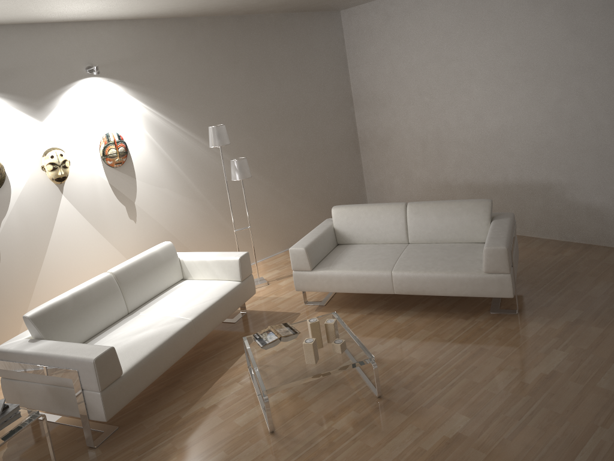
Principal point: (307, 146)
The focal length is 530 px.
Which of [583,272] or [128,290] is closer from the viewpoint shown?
[128,290]

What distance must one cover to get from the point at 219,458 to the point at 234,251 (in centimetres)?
304

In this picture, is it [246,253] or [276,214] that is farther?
[276,214]

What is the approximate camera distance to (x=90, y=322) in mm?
3732

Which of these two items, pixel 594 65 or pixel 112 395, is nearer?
pixel 112 395

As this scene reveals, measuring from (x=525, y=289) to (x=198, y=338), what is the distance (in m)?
2.65

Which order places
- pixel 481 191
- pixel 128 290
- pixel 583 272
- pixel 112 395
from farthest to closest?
pixel 481 191
pixel 583 272
pixel 128 290
pixel 112 395

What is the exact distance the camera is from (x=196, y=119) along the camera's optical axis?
5.54 m

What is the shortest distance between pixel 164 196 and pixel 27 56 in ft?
5.87

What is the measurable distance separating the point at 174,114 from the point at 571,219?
4094 mm

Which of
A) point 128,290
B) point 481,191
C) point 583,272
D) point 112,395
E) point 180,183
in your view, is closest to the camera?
point 112,395

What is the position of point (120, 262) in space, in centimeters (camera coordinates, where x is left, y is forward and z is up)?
(178, 501, -110)

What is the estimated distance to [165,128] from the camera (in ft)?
17.4

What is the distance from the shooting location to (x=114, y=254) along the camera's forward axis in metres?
4.97

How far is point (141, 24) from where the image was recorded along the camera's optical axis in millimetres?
5160

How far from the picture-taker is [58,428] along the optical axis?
3376 millimetres

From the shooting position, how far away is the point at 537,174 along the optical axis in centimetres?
532

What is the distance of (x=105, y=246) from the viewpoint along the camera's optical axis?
4.92 metres

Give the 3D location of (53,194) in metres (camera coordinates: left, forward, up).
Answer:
(2.24, 4.63, -0.43)

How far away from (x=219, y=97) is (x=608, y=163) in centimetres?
388

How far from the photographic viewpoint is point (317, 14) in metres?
6.66

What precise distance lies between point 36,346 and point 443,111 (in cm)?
456

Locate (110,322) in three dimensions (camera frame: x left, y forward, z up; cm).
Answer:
(145, 389, -130)
